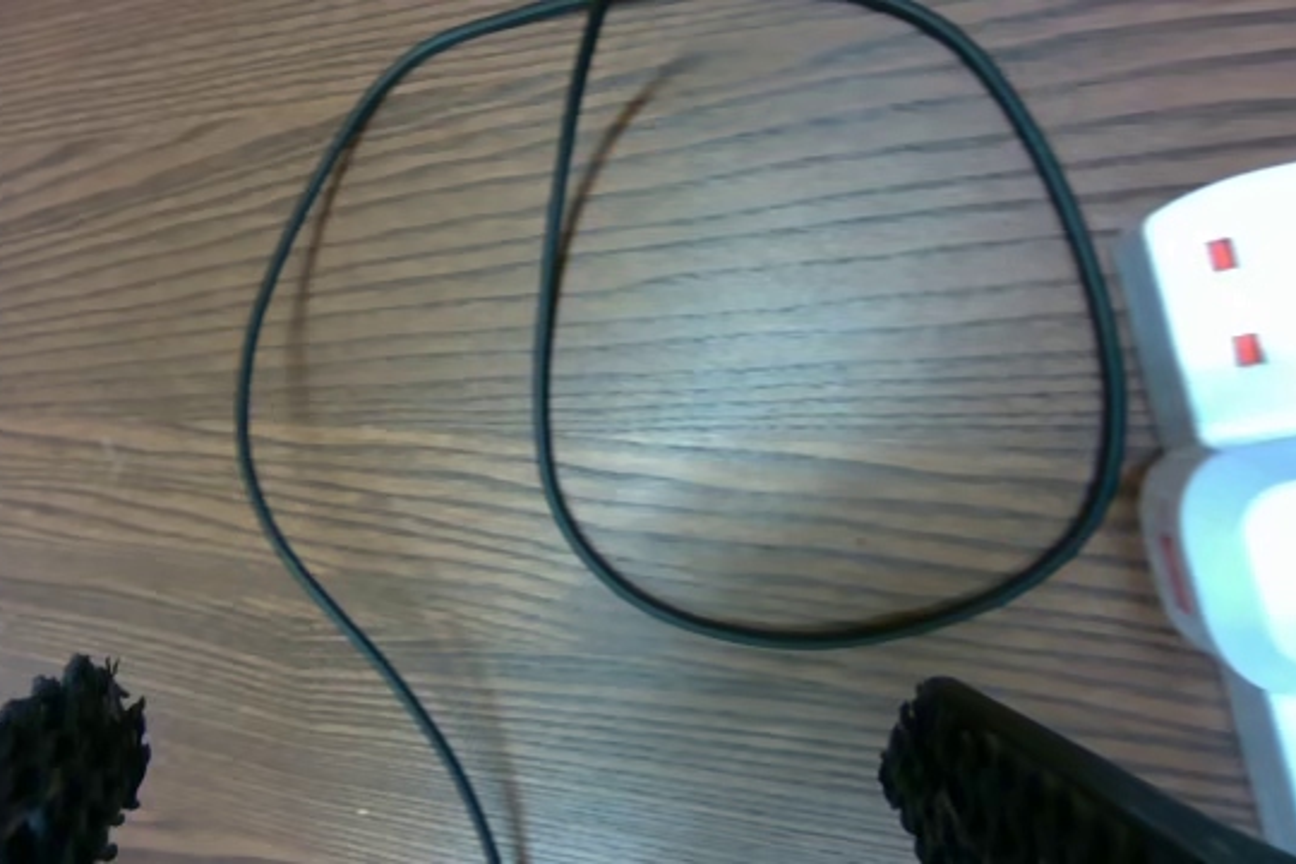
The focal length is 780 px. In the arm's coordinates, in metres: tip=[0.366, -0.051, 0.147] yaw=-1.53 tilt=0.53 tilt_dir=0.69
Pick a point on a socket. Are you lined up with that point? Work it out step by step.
Socket: at (1225, 286)
Spot straight below the gripper: (702, 537)
Gap right in the picture ≈ 0.120 m
Gap up in the picture ≈ 0.067 m
Picture right, in the arm's axes = (cos(yaw), sin(yaw)) = (cos(-1.53), sin(-1.53)) = (0.041, -0.999)
Picture up, in the arm's axes = (-sin(yaw), cos(yaw)) = (0.999, 0.041)
Move = gap right · picture right + gap up · picture up = 0.120 · (0.041, -0.999) + 0.067 · (0.999, 0.041) = (0.072, -0.117) m
Target = tip + move = (0.366, -0.051) + (0.072, -0.117) = (0.438, -0.168) m
Length of the move = √(0.072² + (-0.117)²) = 0.137 m
Lined up (within 0.02 m)? 0.137 ≥ 0.02, so no
